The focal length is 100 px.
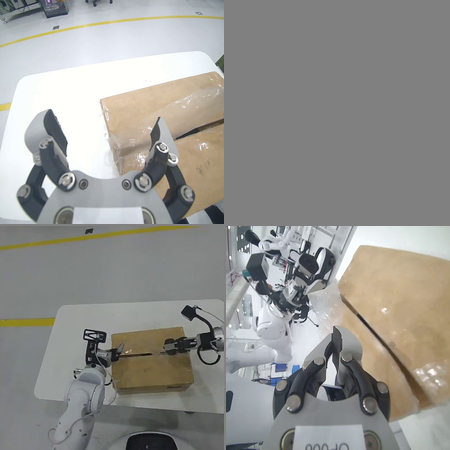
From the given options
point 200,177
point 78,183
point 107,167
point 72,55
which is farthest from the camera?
point 72,55

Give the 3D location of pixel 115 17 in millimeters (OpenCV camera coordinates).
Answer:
(76, -1732, 1785)

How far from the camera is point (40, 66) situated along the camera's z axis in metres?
1.32

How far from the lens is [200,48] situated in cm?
145.0

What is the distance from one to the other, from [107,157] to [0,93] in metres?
1.68

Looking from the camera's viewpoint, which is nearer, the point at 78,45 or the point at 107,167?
the point at 107,167

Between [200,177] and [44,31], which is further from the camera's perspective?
[44,31]

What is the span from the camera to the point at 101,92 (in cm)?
43.2

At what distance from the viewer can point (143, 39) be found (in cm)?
152.2

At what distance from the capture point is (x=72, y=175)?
0.06m

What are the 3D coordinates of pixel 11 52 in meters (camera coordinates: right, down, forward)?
(-1.668, -0.987, 1.462)

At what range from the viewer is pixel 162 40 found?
1510 mm

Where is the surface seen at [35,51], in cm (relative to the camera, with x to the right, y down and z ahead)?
(-119.2, -93.6, 144.6)

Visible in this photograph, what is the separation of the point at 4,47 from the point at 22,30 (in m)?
0.49

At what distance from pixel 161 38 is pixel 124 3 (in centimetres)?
133.4

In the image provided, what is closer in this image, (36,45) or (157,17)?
(36,45)

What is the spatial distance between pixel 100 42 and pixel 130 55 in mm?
517

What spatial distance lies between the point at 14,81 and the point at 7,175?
4.800 feet

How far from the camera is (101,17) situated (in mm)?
1782

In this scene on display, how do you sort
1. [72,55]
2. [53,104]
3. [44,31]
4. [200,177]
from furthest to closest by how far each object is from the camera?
[44,31] > [72,55] > [53,104] > [200,177]

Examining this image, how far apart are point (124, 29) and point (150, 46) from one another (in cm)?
56.4

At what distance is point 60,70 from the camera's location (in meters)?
0.48

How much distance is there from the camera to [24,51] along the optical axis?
1.46 meters
